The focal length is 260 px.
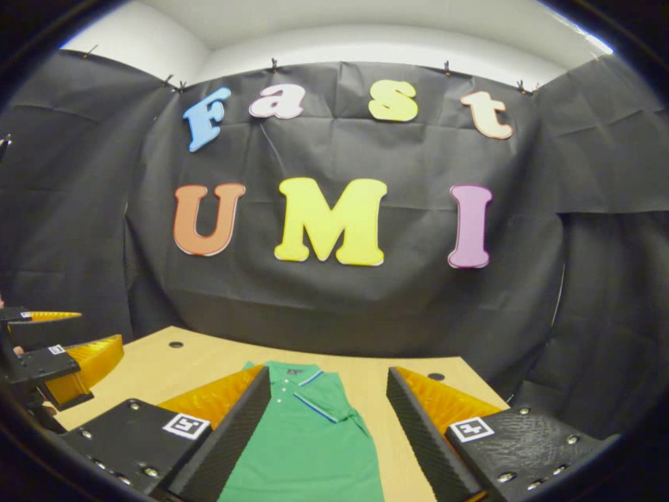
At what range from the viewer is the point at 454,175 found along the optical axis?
78.9 centimetres

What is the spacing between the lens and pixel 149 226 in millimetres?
824

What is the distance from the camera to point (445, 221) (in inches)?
30.73

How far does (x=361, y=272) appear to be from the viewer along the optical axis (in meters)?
0.808

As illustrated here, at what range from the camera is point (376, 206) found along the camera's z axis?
0.811 m

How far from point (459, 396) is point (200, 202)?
3.310 ft

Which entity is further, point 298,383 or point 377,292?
point 377,292

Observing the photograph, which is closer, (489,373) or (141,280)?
(489,373)

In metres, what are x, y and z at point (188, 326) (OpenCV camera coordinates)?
(-0.586, 0.341, 0.852)

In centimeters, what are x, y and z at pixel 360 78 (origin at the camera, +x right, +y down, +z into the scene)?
(11.1, -82.5, 82.3)

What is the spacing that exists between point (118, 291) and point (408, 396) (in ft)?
3.762

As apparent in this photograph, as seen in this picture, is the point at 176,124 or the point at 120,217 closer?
the point at 120,217

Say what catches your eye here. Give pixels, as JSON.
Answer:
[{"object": "shirt", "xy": [306, 456]}]

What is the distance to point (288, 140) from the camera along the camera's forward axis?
844 millimetres

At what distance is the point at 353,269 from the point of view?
81.1 cm

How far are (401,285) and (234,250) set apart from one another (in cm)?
58.7

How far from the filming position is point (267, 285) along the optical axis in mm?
825

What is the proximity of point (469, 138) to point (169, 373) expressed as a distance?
4.359 ft
